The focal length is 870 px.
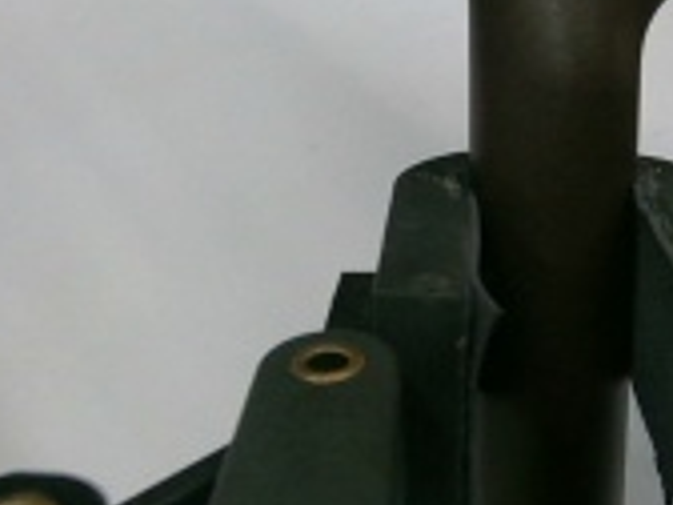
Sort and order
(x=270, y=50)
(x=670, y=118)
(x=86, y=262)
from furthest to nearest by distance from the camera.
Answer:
(x=270, y=50) → (x=670, y=118) → (x=86, y=262)

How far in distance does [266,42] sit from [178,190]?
0.094 metres

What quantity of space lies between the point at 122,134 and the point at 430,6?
15.3cm

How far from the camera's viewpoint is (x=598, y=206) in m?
0.080

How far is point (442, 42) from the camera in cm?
37.8

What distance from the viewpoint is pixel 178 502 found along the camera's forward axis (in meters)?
0.070

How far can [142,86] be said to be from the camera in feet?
1.169

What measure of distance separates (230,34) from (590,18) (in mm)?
323

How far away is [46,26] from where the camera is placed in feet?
1.252

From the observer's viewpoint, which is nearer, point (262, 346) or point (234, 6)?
point (262, 346)

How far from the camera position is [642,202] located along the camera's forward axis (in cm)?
8.1

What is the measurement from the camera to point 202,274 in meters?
0.291

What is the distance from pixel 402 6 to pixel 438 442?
351 mm

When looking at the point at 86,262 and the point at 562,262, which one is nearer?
the point at 562,262

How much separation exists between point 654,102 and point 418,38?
0.107 m

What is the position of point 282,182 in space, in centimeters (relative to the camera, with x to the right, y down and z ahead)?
(-1.8, -2.6, 31.9)

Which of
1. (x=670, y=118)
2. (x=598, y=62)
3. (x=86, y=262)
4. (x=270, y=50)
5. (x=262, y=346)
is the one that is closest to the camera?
(x=598, y=62)

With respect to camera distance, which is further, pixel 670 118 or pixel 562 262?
pixel 670 118

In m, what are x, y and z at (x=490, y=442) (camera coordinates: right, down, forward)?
(0.016, 0.019, 0.090)

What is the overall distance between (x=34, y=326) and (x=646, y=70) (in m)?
0.262

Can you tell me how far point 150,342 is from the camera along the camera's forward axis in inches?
10.75

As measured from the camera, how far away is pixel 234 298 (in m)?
0.284

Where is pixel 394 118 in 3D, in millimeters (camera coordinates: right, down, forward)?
(24, -53, 342)
